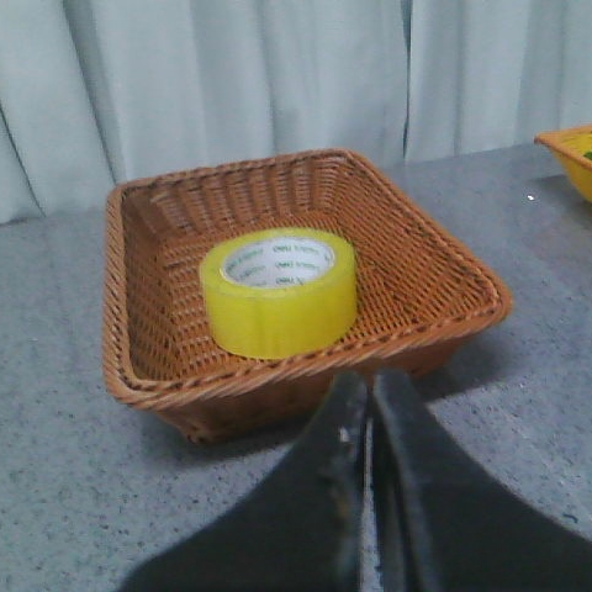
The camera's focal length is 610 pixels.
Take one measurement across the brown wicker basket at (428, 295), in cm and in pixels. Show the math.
Physical size ≈ 24.5 cm
Edges: (104, 325), (469, 252)
Size in pixels = √((469 − 104)² + (325 − 252)²) = 372 px
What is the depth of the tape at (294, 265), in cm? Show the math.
Physical size ≈ 10.5 cm
Edges: (204, 305), (354, 280)
Size in pixels = √((354 − 204)² + (305 − 280)²) = 152 px
Distance from the camera = focal length × physical size ÷ size in pixels = 610 × 10.5 ÷ 152 = 42.1 cm
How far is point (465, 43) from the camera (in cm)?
73.9
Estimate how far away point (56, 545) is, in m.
0.315
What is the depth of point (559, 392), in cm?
40.1
